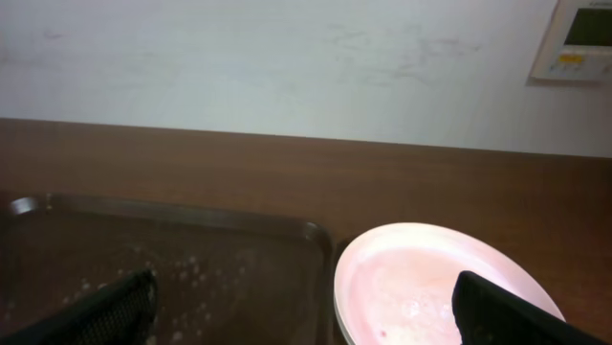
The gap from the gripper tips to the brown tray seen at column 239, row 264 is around 24.7 cm.
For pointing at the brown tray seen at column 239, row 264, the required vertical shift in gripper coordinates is down.
